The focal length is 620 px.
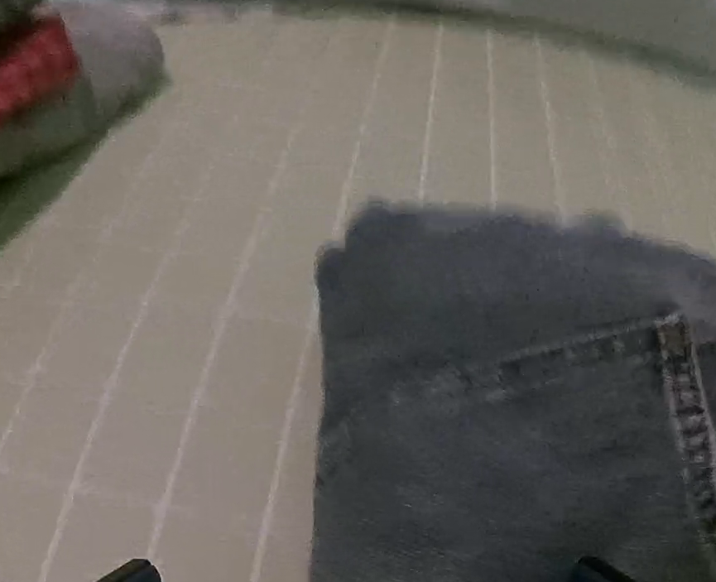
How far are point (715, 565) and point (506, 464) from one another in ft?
0.218

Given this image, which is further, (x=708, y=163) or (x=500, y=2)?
(x=500, y=2)

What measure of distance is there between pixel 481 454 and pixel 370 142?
0.710ft

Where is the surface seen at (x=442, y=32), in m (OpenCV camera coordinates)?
(0.060, -0.196, 0.435)

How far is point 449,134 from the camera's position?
13.49 inches

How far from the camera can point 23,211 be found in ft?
0.989

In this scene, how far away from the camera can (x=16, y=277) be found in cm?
26.9

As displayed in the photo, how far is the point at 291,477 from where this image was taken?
0.667 feet

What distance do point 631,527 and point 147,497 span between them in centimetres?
15.6

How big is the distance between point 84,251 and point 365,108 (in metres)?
0.178

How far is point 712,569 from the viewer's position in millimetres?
136

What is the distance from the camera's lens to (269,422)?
21.8 centimetres

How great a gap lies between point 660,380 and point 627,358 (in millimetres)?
11

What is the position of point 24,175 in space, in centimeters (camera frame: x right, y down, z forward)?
(-19.3, -7.6, 32.4)

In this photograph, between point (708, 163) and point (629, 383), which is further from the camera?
point (708, 163)

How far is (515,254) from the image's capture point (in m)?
0.178

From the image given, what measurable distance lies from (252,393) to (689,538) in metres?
0.157

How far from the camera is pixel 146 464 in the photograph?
0.206 meters

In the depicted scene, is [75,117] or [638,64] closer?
[75,117]

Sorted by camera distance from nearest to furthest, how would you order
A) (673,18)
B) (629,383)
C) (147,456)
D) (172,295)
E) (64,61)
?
(629,383), (147,456), (172,295), (64,61), (673,18)

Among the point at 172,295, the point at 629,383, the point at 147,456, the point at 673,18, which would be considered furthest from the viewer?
the point at 673,18

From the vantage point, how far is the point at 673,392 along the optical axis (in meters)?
0.156

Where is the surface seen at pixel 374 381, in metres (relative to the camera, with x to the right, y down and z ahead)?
(0.005, 0.026, 0.177)
